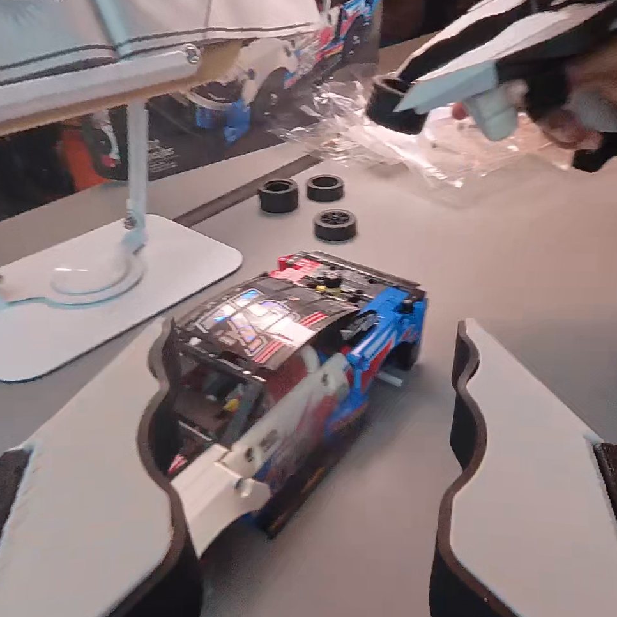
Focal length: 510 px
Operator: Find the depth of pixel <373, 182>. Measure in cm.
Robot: 62.4 cm.
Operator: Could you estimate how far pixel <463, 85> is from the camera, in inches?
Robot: 12.7 in.
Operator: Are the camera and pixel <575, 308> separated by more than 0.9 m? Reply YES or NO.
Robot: NO.
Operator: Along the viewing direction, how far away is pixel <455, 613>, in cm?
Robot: 6.8 cm.
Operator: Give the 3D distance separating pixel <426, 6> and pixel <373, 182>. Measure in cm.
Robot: 365.4 cm.
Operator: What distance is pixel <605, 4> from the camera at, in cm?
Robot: 29.0 cm.
